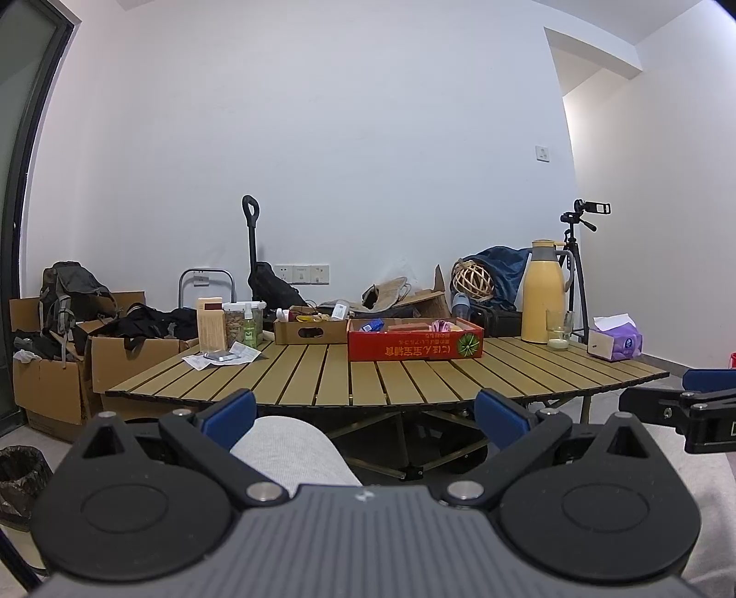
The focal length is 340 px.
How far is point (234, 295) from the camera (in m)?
1.544
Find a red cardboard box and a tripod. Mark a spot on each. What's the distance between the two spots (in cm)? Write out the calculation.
Red cardboard box: pixel (397, 345), depth ≈ 78.3 cm
Tripod: pixel (581, 206), depth ≈ 130.1 cm
Difference across the image ≈ 106.2 cm
Depth difference = 130.1 − 78.3 = 51.8 cm
Total distance = √(difference across the image² + depth difference²) = √(106.2² + 51.8²) = 118.2 cm
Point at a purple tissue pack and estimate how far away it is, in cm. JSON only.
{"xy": [619, 343], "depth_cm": 65.9}
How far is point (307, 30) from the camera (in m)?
1.442
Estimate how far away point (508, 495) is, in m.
0.055
